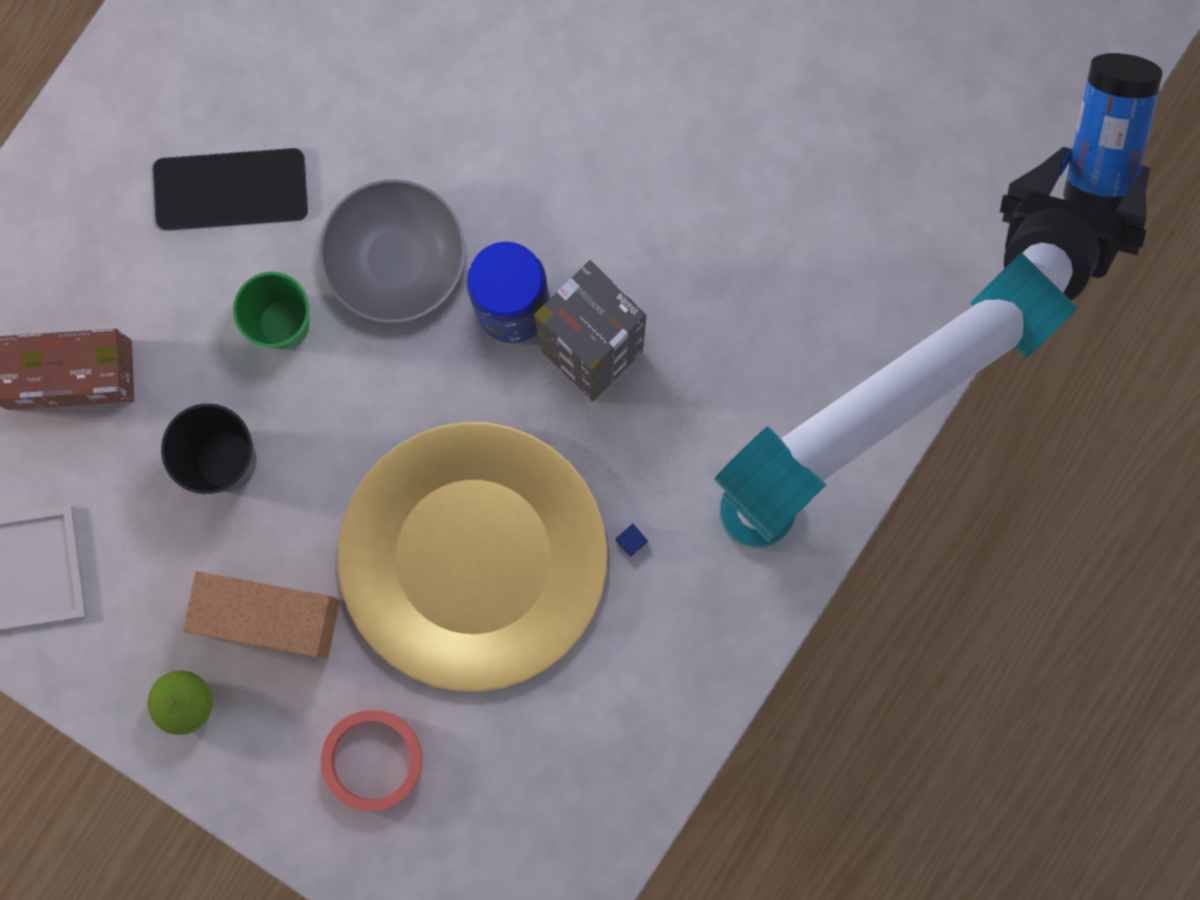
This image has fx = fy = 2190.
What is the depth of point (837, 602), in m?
3.036
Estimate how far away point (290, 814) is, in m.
2.130
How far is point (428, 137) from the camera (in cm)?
220.5
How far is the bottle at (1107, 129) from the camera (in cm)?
185.1
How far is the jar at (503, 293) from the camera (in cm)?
201.9
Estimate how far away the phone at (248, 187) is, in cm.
219.0
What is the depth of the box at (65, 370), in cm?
213.0
